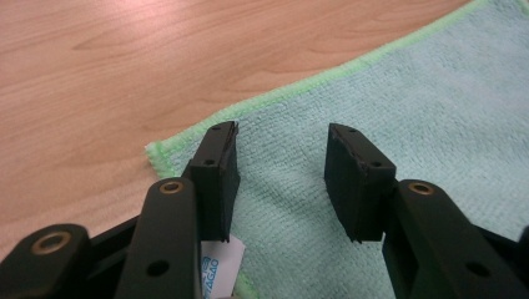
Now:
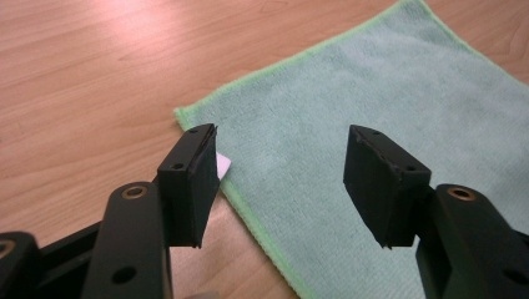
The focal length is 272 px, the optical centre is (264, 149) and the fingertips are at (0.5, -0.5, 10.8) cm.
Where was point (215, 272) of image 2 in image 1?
out of view
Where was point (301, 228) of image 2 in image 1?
out of view
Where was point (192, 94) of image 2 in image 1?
[185, 111]
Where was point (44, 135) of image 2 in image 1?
out of view
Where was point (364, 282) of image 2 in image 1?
out of view
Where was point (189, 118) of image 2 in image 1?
[170, 160]
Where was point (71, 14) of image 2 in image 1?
out of view
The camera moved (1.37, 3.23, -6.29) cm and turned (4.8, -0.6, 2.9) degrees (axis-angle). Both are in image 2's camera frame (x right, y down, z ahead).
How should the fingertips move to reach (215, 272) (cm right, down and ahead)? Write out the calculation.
Same point in image 1: out of view, so can't triangulate
Depth by eye ≈ 13.1 cm
Right of the camera = (x - centre x) × depth / focal length = (215 - 264) × 13.1 / 272 = -2.4 cm
Down from the camera = (y - centre y) × depth / focal length = (272 - 149) × 13.1 / 272 = 5.9 cm
Offset = (right, down, depth) - fingertips = (-2.4, 5.9, 13.1) - (0.5, -0.5, 10.8) = (-2.9, 6.4, 2.3) cm
Between the fingers? no
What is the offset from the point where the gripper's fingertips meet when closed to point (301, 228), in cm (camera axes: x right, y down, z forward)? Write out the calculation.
Same point in image 1: out of view, so can't triangulate
Depth by eye ≈ 14.6 cm
Right of the camera = (x - centre x) × depth / focal length = (301 - 264) × 14.6 / 272 = 2.0 cm
Down from the camera = (y - centre y) × depth / focal length = (228 - 149) × 14.6 / 272 = 4.2 cm
Offset = (right, down, depth) - fingertips = (2.0, 4.2, 14.6) - (0.5, -0.5, 10.8) = (1.5, 4.7, 3.8) cm
Between the fingers? no
